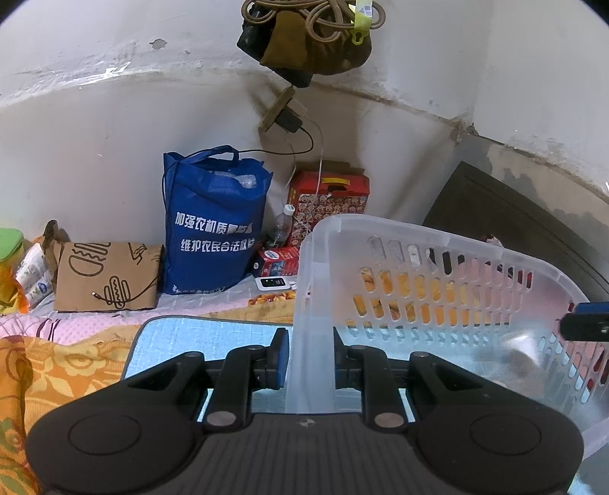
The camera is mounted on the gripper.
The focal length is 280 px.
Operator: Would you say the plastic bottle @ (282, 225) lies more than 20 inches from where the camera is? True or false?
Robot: True.
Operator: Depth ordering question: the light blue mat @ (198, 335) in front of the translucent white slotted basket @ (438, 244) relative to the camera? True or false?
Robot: False.
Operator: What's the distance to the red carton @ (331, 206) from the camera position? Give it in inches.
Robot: Looks like 33.8 inches.
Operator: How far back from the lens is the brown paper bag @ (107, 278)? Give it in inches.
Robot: That's 23.8 inches.
